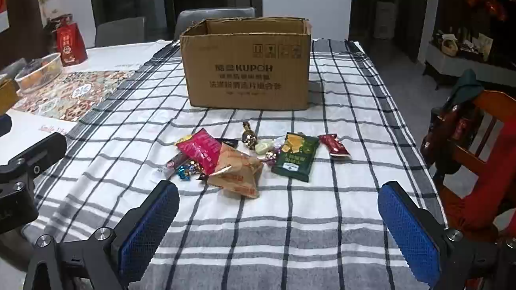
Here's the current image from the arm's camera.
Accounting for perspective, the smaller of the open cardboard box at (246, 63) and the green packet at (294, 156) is the green packet.
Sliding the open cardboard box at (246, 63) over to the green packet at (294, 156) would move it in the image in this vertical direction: down.
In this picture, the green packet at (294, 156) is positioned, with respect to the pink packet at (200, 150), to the right.
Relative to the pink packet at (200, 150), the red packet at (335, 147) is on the right in the image.
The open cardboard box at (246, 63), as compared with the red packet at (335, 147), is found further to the left in the image.
